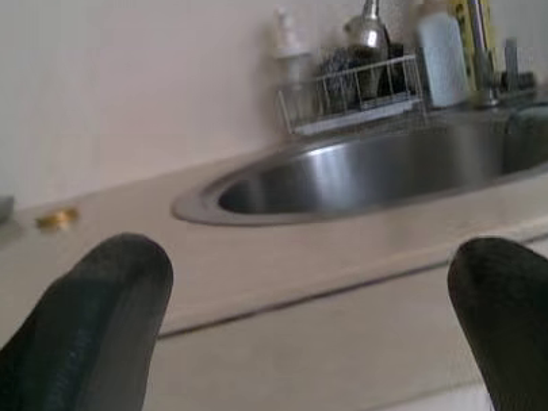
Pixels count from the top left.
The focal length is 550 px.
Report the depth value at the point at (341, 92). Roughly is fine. 0.77 m.
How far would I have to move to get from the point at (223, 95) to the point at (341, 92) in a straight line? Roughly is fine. 0.18 m.
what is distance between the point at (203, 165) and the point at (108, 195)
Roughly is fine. 0.14 m.
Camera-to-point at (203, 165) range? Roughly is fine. 0.81 m.
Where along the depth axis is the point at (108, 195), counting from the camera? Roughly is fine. 0.76 m.
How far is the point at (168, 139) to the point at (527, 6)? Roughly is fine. 0.58 m.
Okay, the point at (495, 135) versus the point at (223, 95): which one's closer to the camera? The point at (495, 135).
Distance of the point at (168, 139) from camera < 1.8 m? Yes.
